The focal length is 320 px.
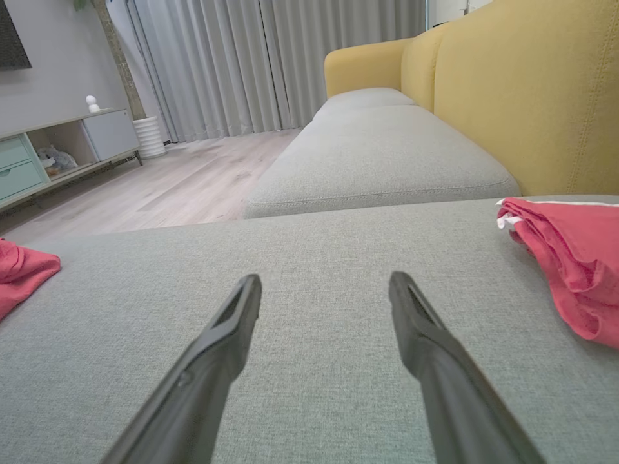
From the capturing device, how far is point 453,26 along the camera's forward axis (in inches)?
47.69

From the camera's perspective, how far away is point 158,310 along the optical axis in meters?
0.277

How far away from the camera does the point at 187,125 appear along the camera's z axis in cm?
380.4

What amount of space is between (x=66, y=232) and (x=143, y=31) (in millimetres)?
2782

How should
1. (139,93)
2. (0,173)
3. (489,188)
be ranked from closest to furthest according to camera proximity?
(489,188) < (0,173) < (139,93)

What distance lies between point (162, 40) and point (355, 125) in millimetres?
3379

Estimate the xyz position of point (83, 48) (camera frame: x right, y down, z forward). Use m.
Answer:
(-1.931, -1.568, 2.830)

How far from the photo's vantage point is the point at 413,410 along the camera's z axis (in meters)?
0.167

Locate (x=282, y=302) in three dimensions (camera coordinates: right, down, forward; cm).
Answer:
(-2.3, 5.8, 26.0)

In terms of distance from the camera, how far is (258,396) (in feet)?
0.620

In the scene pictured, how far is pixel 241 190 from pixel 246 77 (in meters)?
2.164

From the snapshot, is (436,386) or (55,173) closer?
(436,386)

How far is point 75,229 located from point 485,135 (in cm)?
191.3

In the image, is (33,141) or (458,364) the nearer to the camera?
(458,364)

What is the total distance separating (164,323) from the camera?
0.260m

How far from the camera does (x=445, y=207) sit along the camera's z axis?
0.417m

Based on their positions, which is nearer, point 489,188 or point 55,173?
point 489,188

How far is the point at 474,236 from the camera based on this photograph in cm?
31.7

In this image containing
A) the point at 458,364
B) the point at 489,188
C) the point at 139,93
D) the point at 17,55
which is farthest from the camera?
the point at 139,93

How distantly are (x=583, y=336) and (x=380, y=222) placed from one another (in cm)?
23.2

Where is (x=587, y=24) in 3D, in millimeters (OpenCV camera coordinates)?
(399, -300, 444)

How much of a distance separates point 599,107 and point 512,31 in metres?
0.323

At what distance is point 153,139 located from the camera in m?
3.179
